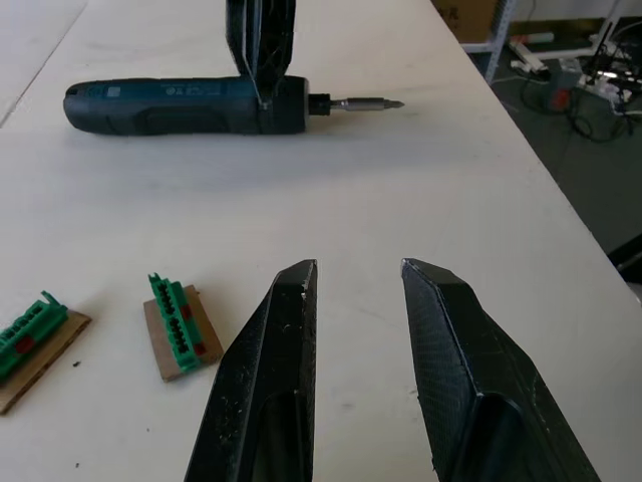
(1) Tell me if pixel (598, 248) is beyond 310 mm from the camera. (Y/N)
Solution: N
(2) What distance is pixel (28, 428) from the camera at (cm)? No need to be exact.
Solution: The camera sees pixel (28, 428) at a depth of 15 cm.
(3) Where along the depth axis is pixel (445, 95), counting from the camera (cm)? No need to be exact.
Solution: The camera is separated from pixel (445, 95) by 31 cm.
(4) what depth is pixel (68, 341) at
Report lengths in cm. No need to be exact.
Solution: From where the picture was taken, pixel (68, 341) is about 17 cm away.
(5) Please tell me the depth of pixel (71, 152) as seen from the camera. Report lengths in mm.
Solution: From the lens, pixel (71, 152) is about 264 mm away.
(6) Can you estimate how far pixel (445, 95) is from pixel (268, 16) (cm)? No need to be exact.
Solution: The distance of pixel (268, 16) from pixel (445, 95) is about 17 cm.
